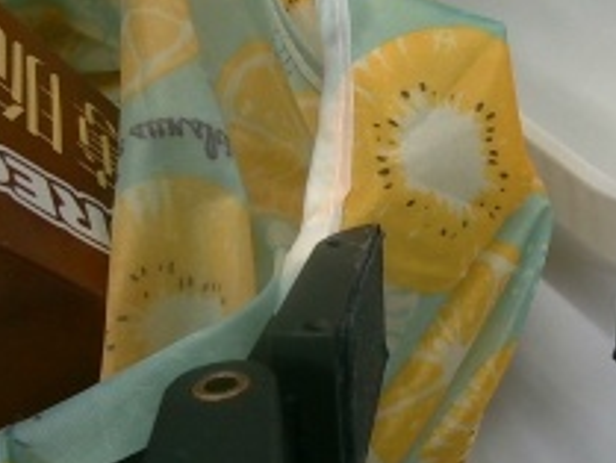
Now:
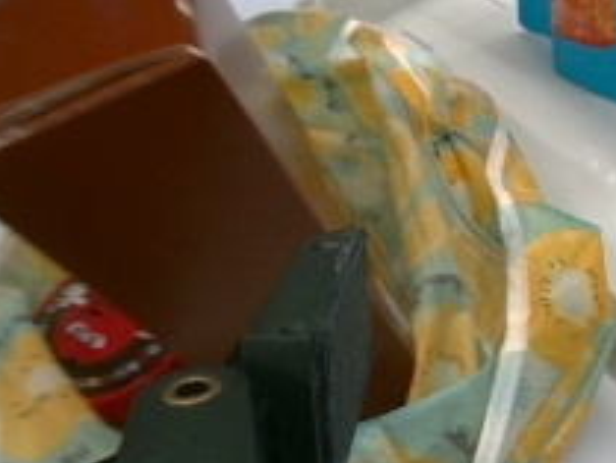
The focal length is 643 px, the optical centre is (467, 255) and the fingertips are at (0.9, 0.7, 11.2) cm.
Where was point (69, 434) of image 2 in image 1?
out of view
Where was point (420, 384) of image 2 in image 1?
[117, 345]
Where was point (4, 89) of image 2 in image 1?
out of view
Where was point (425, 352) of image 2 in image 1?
[129, 276]
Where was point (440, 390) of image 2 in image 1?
[167, 347]
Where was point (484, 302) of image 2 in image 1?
[272, 158]
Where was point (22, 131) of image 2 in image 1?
out of view
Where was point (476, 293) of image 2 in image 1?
[254, 150]
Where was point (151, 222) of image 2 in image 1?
out of view
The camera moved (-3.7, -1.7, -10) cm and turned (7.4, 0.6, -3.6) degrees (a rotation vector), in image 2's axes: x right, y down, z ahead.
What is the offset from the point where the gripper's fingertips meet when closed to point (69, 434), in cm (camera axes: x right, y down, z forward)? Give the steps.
Match in image 1: out of view, so can't triangulate
Estimated depth ≈ 22.0 cm
Right of the camera ≈ -13.8 cm
Down from the camera ≈ 6.2 cm
From the fingertips = (right, down, depth) − fingertips = (-13.8, 6.2, 22.0) − (0.9, 0.7, 11.2) = (-14.7, 5.5, 10.8) cm
Would the fingertips close on that exact spot? no
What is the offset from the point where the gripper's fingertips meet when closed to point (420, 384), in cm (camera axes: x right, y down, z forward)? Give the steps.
Match in image 1: (117, 345)
Lens distortion: small
Corrected for the turn = (117, 345) rotated by (-7.4, -0.6, 3.6) degrees = (92, 409)
Shift in x = 92 − 420 = -328 px
Pixels from centre = 92 − 467 = -375 px
Depth = (focal length × move right − pixels from centre × move ahead) ÷ shift = (643 × (-3.7) − (-375) × (-10)) ÷ (-328) = (-2379.1 − 3750) ÷ (-328) = -6129.1 ÷ (-328) = 18.7 cm
Right of the camera = (x − centre x) × depth ÷ focal length = (420 − 467) × 18.7 ÷ 643 = -1.4 cm
Down from the camera = (y − centre y) × depth ÷ focal length = (384 − 255) × 18.7 ÷ 643 = 3.8 cm
From the fingertips = (right, down, depth) − fingertips = (-1.4, 3.8, 18.7) − (0.9, 0.7, 11.2) = (-2.3, 3.1, 7.5) cm
Would the fingertips close on that exact spot? no
